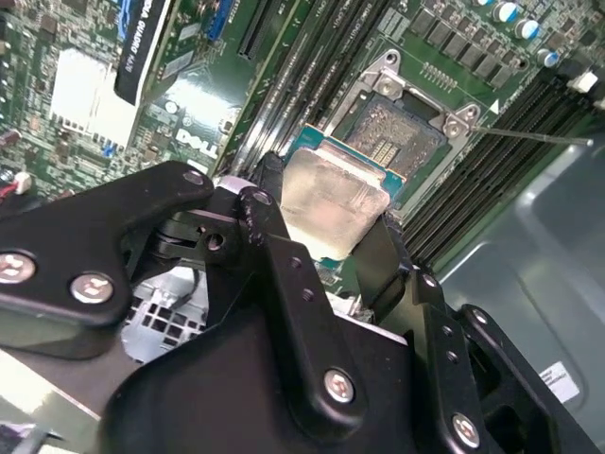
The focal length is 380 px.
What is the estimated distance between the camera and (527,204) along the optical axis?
0.760 ft

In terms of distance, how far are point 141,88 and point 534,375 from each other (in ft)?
0.522

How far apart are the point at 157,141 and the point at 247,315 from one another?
0.602 ft

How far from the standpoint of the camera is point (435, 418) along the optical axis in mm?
66

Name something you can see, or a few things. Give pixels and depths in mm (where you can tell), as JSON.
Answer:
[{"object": "cpu", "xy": [331, 203], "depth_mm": 145}, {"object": "thin wire locking lever", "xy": [527, 134]}]

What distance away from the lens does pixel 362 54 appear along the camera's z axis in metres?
0.195

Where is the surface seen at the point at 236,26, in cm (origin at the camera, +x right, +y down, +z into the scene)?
(-3.3, -10.2, 19.1)

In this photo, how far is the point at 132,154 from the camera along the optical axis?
0.233m

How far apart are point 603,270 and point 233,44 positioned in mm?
212

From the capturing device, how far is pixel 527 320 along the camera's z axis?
196 millimetres

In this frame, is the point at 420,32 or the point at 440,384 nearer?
the point at 440,384

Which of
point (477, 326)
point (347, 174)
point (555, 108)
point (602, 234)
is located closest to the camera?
point (477, 326)

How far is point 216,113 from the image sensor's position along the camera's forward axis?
0.711 feet

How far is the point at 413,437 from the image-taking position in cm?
6.8

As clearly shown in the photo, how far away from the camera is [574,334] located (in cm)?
17.1

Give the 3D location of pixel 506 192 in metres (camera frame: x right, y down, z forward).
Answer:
(0.129, -0.021, 0.234)

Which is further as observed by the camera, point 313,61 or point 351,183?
point 313,61

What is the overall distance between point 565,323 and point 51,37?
0.975 feet
